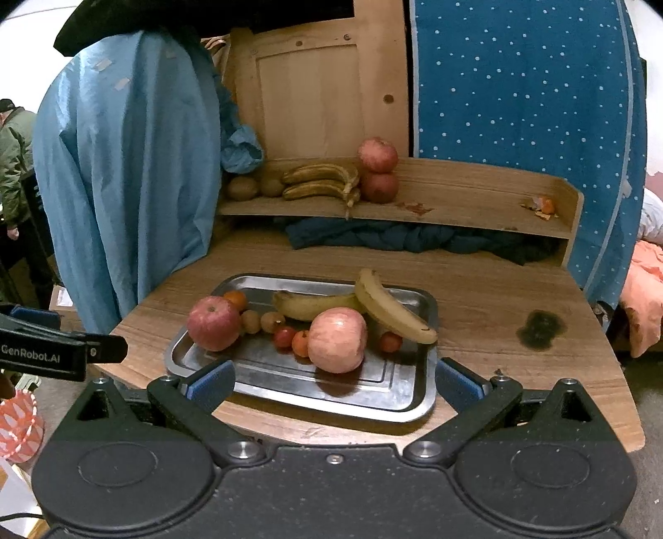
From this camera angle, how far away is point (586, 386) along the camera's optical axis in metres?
0.24

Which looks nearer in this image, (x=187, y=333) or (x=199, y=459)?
(x=199, y=459)

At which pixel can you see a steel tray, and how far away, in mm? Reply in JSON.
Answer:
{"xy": [410, 398], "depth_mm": 271}

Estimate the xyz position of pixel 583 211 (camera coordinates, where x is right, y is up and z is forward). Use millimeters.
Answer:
(464, 141, 435)

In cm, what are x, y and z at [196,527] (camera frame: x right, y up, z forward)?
(-2.2, -3.7, 3.3)

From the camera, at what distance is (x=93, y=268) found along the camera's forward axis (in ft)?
1.28

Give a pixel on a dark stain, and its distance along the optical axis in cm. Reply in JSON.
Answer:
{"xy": [538, 327], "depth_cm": 32.8}

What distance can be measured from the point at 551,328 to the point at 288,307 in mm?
334

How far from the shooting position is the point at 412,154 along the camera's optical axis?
525 mm

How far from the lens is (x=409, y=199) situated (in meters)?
0.52

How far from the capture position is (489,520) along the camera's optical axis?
0.03m

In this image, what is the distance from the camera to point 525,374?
27.4 centimetres

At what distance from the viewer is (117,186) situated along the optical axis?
35.6cm

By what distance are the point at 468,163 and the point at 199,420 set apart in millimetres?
559

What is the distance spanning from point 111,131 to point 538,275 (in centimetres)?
69.8

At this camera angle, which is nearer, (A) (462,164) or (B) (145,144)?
(B) (145,144)

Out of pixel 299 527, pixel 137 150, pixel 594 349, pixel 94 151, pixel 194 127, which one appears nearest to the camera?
pixel 299 527

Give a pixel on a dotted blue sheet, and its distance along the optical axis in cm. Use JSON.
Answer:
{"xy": [530, 103], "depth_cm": 38.7}

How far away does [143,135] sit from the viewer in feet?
1.23

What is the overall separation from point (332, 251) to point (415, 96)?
0.32 metres
